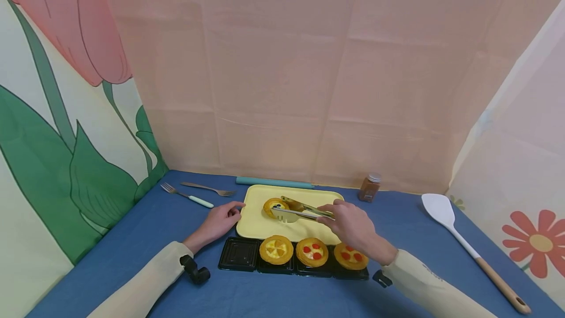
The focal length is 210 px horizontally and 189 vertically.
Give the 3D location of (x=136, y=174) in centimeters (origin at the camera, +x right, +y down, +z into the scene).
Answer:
(-40.5, 4.7, 56.6)

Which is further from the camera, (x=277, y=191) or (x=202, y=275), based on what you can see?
(x=277, y=191)

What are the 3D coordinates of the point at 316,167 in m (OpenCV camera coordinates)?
(0.105, 0.032, 0.713)

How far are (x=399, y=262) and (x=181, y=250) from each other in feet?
1.294

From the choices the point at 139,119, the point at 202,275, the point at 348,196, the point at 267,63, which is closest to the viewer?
the point at 202,275

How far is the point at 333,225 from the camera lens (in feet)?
1.446

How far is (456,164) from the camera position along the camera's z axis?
0.756m

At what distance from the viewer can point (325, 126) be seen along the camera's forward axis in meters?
0.631

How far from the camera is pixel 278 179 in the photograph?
740 millimetres

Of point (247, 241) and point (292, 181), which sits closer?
point (247, 241)

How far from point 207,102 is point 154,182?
328mm

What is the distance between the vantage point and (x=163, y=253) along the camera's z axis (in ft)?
1.286

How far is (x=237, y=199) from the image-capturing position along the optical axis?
0.632 m

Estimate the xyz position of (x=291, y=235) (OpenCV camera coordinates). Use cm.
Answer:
(1.5, 22.1, 54.7)

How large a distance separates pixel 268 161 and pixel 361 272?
428 mm

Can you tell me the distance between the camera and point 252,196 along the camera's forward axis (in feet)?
2.112

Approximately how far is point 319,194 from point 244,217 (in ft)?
0.842

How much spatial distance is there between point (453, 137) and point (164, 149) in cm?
91.7

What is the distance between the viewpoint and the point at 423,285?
0.323 metres

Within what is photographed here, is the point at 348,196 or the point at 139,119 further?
the point at 348,196

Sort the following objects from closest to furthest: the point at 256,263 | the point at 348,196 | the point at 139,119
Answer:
1. the point at 256,263
2. the point at 139,119
3. the point at 348,196

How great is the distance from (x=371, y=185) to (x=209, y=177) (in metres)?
0.540

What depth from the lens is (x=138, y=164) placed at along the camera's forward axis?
553 millimetres
